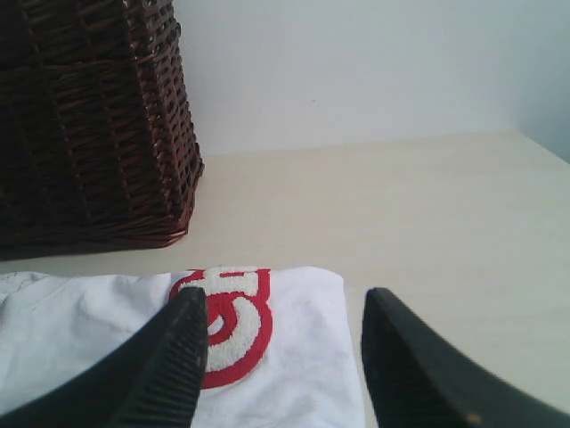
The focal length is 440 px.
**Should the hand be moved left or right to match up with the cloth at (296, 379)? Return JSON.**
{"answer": "right"}

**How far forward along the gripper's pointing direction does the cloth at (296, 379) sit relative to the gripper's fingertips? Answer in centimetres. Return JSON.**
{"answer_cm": 13.4}

